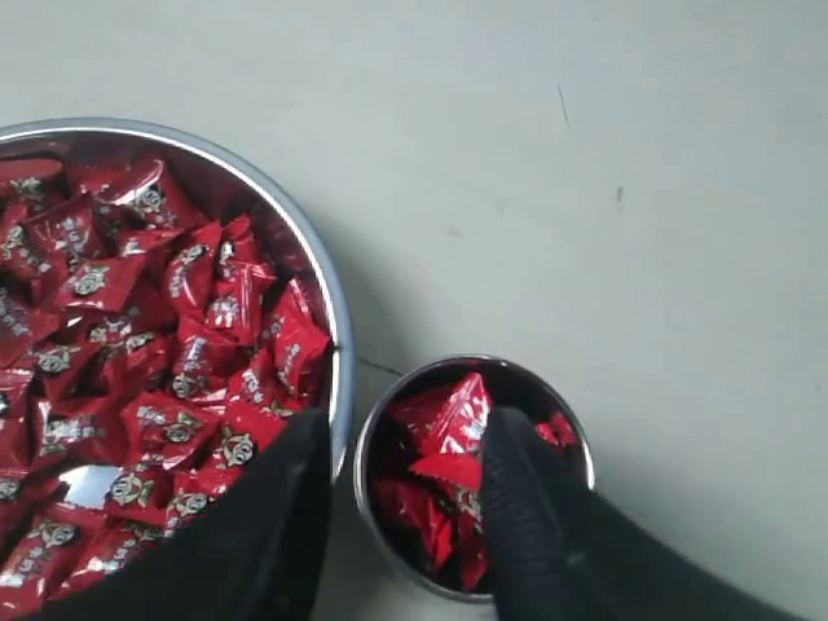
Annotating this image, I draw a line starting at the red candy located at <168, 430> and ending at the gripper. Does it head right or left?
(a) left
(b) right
b
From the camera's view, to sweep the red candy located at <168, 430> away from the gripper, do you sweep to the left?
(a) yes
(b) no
a
